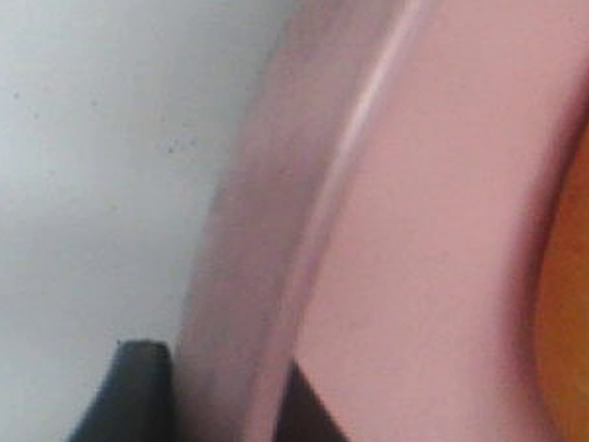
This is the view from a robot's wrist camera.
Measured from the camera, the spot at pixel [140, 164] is 9 inches away.
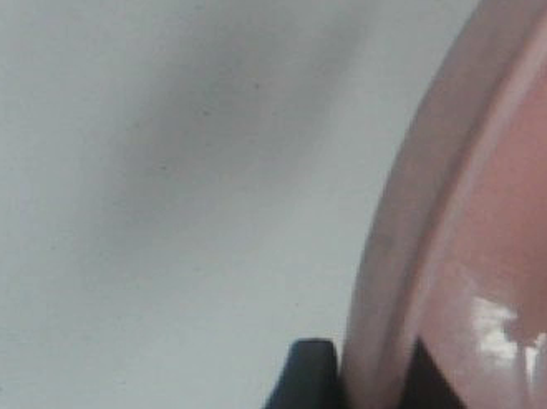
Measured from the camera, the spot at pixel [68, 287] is 9 inches away.
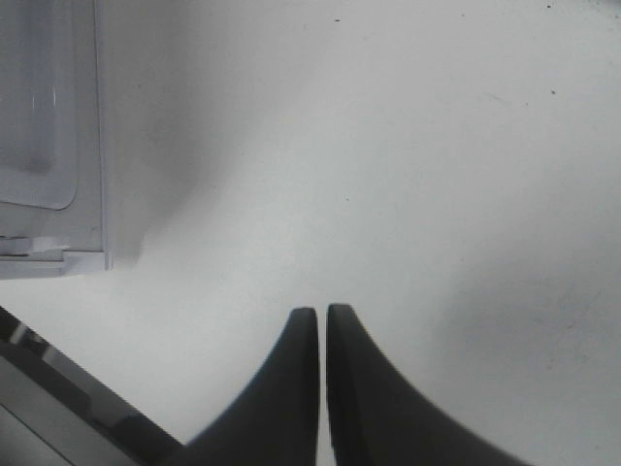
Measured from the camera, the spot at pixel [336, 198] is 10 inches away.
